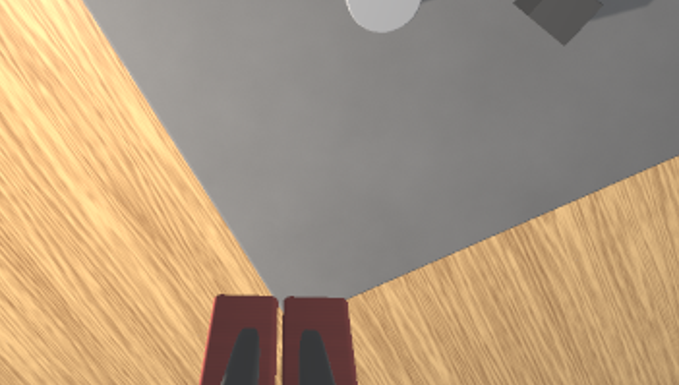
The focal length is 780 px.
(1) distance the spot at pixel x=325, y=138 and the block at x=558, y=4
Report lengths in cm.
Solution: About 13.2 cm
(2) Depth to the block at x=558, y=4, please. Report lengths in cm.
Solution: About 37.2 cm
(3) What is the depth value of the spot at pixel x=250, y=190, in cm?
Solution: About 43.0 cm
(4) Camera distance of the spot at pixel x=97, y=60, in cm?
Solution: About 115.6 cm
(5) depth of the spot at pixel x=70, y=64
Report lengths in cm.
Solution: About 115.4 cm
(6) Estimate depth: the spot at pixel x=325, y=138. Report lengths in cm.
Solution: About 41.9 cm
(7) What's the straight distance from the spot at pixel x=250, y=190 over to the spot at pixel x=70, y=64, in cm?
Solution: About 83.4 cm
